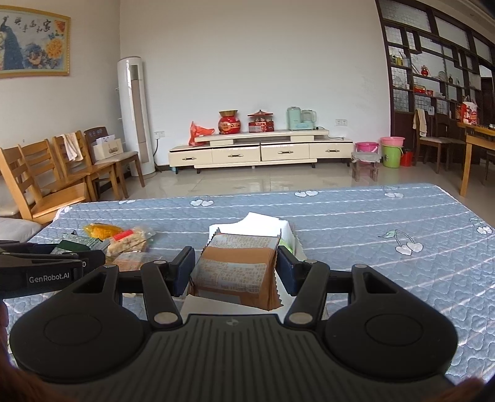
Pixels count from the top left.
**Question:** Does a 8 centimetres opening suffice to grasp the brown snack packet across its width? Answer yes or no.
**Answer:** Yes.

